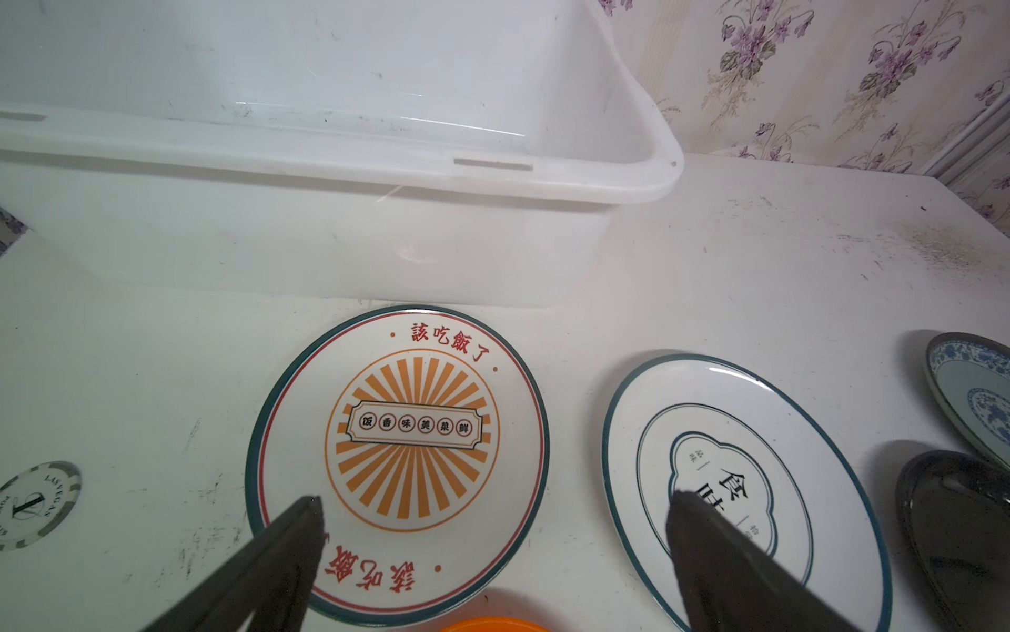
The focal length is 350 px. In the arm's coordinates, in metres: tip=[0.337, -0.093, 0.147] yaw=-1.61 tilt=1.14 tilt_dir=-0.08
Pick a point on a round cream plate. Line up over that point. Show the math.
Round cream plate: at (401, 424)
Spot straight below the gripper: (471, 565)
Offset right in the image ≈ -0.049 m
Offset up in the image ≈ 0.072 m
Image right, in the arm's axes = (cos(yaw), sin(yaw)) = (cos(-1.61), sin(-1.61)) = (-0.039, -0.999)
Image up, in the arm's axes = (-sin(yaw), cos(yaw)) = (0.999, -0.039)
Move = offset right × image right + offset up × image up = -0.049 × (-0.039, -0.999) + 0.072 × (0.999, -0.039) = (0.074, 0.046) m
Target = tip + move = (0.337, -0.093) + (0.074, 0.046) = (0.411, -0.047) m
Length of the move = √(0.074² + 0.046²) = 0.087 m
Already lined up (within 0.02 m)? 0.087 ≥ 0.02, so no
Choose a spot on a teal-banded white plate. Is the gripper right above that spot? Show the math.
Teal-banded white plate: at (703, 431)
Spot straight below the gripper: (471, 565)
Offset right in the image ≈ 0.167 m
Offset up in the image ≈ 0.078 m
Image right, in the arm's axes = (cos(yaw), sin(yaw)) = (cos(-1.61), sin(-1.61)) = (-0.039, -0.999)
Image up, in the arm's axes = (-sin(yaw), cos(yaw)) = (0.999, -0.039)
Move = offset right × image right + offset up × image up = 0.167 × (-0.039, -0.999) + 0.078 × (0.999, -0.039) = (0.071, -0.170) m
Target = tip + move = (0.337, -0.093) + (0.071, -0.170) = (0.408, -0.263) m
Length of the move = √(0.071² + (-0.170)²) = 0.184 m
Lined up (within 0.02 m)? 0.184 ≥ 0.02, so no
